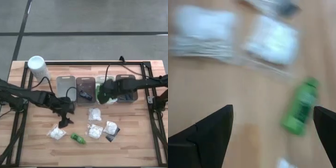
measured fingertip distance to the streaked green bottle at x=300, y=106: 13.4 cm
